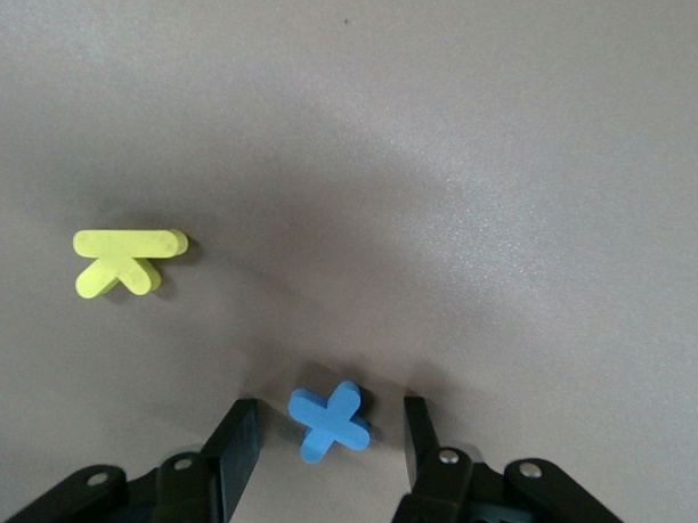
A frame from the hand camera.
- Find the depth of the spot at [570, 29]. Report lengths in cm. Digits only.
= 13.7
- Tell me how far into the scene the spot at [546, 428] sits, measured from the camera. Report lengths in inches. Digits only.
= 6.0
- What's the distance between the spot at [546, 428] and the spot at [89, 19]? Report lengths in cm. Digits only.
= 20.1
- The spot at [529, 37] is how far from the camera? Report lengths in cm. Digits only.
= 13.7
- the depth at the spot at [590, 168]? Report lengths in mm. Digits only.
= 141
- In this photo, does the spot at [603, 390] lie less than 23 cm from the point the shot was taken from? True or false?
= true
